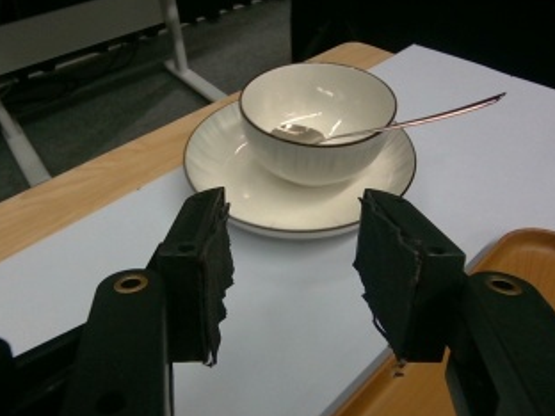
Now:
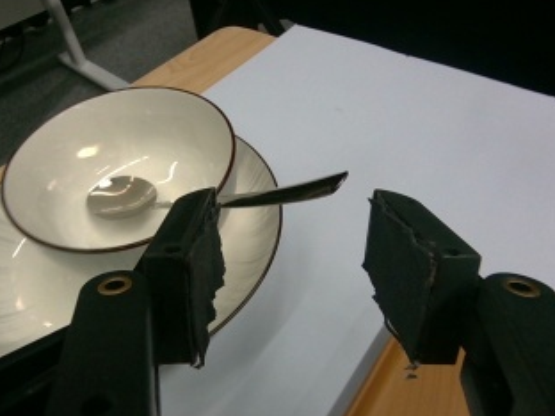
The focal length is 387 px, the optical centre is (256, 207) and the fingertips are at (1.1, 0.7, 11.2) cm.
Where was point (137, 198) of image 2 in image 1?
[310, 140]
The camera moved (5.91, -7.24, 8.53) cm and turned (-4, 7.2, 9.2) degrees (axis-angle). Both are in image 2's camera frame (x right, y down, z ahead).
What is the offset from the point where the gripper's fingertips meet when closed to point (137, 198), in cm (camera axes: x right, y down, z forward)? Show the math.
In image 1: (310, 140)
Lens distortion: small
Without the rotation = (310, 140) rotated by (4, -7.2, -9.2) degrees = (248, 109)
Disparity in x = 248 - 137 = 111 px
Pixels from centre = 248 - 256 = -8 px
Depth = (focal length * move right - pixels from centre * move ahead) / disparity = (387 * 5.91 - (-8) * 8.53) / 111 = (2287.17 - (-68.24)) / 111 = 2355.41 / 111 = 21.2 cm
Right of the camera = (x - centre x) * depth / focal length = (137 - 256) * 21.2 / 387 = -6.5 cm
Down from the camera = (y - centre y) * depth / focal length = (198 - 207) * 21.2 / 387 = -0.5 cm
From the fingertips = (right, down, depth) - fingertips = (-6.5, -0.5, 21.2) - (1.1, 0.7, 11.2) = (-7.6, -1.2, 10.0) cm
Would closing now pinch that exact spot? no
